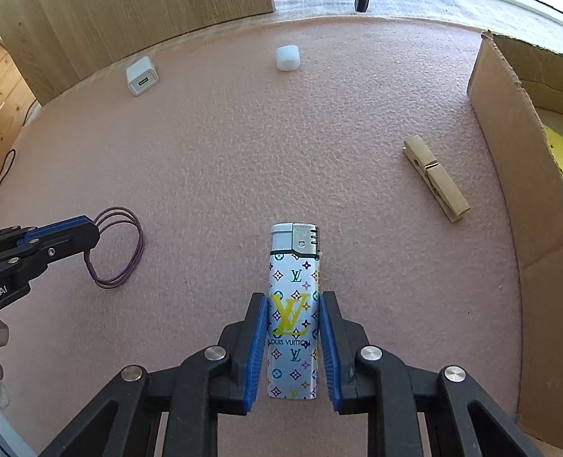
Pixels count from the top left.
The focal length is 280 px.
Which one is more distant from the lens: the open cardboard box at (515, 169) or the white USB charger at (142, 76)? The white USB charger, it's more distant.
Is it the case that the wooden clothespin at (437, 185) is closer to the camera than the pink mat at (224, 143)? Reply YES or NO. YES.
Compute the norm of the vector from the white USB charger at (142, 76) to the white lighter at (295, 267). (in mm) About 286 millimetres, straight-line.
How much distance lies between the open cardboard box at (515, 169) and the spot at pixel (96, 116), point to point? (in mm) About 433 millimetres.
Tell me if the small white cap at (287, 57) is beyond 400 millimetres from the camera. Reply YES or NO. NO.
